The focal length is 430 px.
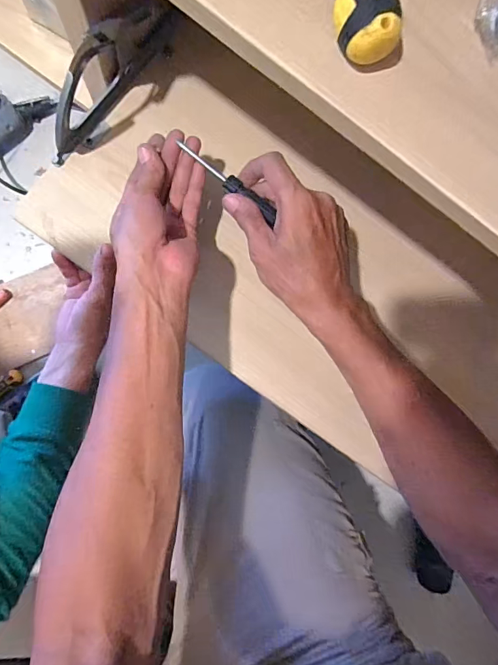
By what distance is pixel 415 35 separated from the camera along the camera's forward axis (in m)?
0.261

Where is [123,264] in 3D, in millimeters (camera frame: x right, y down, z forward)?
(-104, -57, 343)

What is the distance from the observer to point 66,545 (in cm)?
28.7

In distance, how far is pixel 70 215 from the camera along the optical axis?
447 millimetres

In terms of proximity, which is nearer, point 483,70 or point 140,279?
point 483,70

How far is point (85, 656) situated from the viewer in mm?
255

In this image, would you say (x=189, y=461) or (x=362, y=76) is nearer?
(x=362, y=76)

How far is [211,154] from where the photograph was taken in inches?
19.06

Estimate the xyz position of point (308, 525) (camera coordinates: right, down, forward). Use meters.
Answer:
(0.066, 0.214, 0.496)

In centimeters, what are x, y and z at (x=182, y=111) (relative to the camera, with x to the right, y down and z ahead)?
(-7.8, -25.8, 48.0)

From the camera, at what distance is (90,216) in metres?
0.453

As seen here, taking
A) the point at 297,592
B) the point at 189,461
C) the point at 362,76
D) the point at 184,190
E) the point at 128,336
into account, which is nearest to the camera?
the point at 362,76

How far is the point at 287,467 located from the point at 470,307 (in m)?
0.288

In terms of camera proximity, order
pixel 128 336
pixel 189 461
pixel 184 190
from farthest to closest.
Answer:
pixel 189 461 → pixel 184 190 → pixel 128 336

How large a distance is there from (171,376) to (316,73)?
0.233 meters

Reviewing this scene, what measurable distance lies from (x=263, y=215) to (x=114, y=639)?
0.337 m

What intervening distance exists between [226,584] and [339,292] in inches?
13.35

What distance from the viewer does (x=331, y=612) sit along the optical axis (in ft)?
1.514

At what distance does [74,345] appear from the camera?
1.442 feet

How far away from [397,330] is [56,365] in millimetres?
386

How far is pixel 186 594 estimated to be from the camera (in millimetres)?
491

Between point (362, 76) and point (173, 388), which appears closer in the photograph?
point (362, 76)

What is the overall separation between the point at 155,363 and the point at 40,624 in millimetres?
179
